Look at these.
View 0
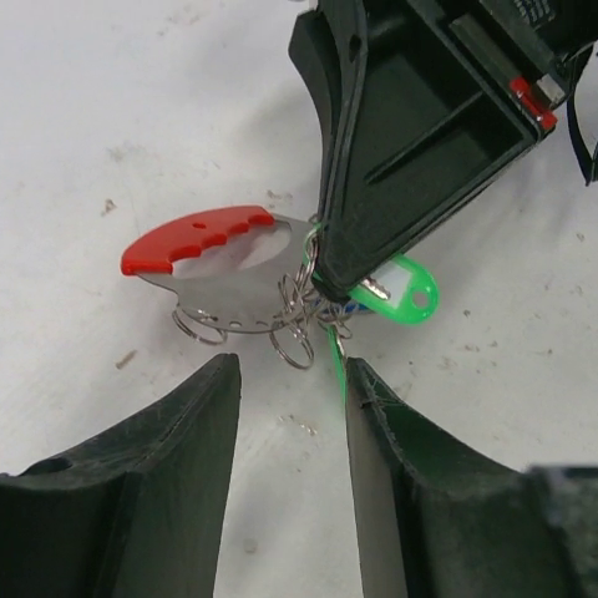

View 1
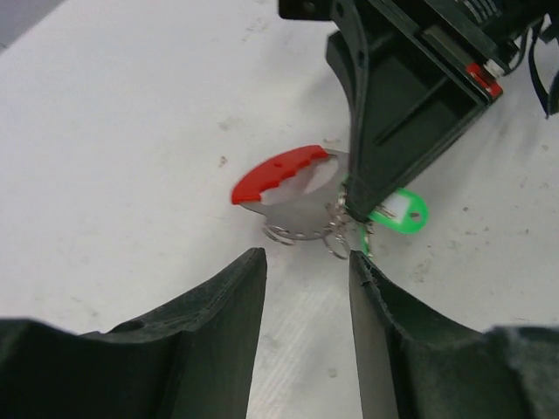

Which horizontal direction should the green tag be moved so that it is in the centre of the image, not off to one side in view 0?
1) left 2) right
1
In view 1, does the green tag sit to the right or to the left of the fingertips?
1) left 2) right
2
